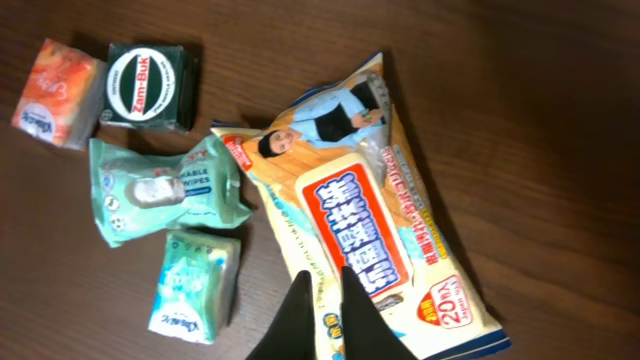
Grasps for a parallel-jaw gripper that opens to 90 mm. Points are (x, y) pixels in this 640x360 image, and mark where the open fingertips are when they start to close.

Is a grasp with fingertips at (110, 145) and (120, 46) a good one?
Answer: No

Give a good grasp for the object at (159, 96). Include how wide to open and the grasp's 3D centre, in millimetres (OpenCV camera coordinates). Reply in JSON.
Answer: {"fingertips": [[146, 143], [164, 44]], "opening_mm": 82, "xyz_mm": [-131, -69, 262]}

